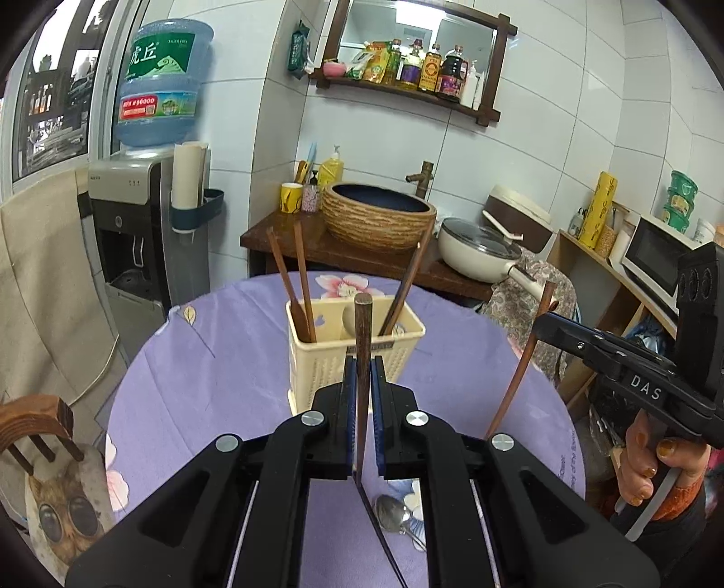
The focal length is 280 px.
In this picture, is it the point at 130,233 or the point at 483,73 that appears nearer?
the point at 130,233

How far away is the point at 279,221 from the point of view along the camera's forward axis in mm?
928

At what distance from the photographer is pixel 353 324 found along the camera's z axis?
1.116 ft

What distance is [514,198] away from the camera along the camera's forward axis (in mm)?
891

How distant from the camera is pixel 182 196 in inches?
22.34

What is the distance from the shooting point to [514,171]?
101.6 cm

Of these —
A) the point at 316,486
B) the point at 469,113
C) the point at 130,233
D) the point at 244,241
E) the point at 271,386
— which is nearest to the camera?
the point at 316,486

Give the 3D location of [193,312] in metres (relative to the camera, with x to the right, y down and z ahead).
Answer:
(-0.312, 0.038, 0.448)

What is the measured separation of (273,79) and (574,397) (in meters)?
1.53

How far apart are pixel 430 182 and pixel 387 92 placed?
42.7cm

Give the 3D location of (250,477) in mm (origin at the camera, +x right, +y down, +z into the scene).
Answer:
(-31, 52, 61)

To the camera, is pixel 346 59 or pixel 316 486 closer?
pixel 316 486

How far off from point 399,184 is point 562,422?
1037 mm

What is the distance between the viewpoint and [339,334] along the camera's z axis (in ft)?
1.12

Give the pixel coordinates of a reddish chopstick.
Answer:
(521, 371)

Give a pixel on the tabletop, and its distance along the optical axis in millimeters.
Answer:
(204, 362), 370 millimeters

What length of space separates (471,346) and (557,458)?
293 millimetres

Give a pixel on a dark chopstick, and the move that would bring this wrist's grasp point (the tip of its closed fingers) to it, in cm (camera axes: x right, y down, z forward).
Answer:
[362, 344], offset (0.0, -1.1, -0.6)

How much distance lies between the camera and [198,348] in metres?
0.39

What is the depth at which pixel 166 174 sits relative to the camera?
531 millimetres
